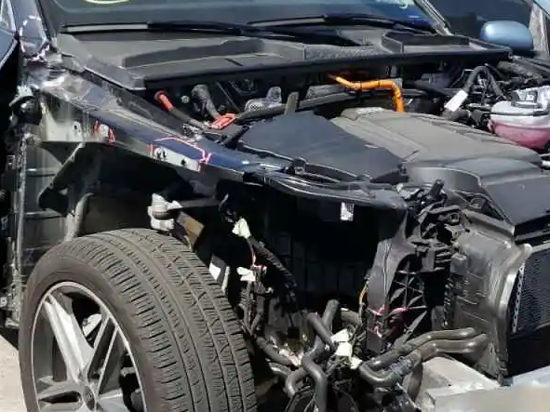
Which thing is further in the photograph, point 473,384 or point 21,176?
point 21,176

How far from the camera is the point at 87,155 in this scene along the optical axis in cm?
297

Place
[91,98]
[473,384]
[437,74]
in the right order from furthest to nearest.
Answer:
[437,74], [91,98], [473,384]

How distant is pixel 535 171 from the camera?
2.70 meters

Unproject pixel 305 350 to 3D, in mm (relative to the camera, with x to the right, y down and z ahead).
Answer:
(82, 386, 2583)

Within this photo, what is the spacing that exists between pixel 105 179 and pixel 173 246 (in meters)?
0.46

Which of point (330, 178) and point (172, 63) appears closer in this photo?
point (330, 178)

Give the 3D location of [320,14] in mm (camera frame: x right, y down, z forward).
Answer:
(172, -724, 3635)

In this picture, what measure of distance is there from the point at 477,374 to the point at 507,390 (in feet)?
0.27

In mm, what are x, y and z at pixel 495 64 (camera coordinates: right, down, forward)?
(856, -549, 3741)

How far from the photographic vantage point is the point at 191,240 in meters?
2.94

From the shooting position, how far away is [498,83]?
3570 mm

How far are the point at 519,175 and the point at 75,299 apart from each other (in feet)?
4.35

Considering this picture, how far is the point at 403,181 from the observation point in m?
2.50

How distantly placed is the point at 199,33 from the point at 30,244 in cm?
90

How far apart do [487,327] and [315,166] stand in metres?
0.58

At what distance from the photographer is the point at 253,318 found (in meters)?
2.73

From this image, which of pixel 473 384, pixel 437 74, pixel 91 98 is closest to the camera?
pixel 473 384

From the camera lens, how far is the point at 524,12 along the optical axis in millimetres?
5547

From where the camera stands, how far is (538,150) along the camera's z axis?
316 cm

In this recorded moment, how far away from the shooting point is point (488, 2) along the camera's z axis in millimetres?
5738

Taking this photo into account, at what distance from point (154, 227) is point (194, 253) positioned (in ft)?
0.60
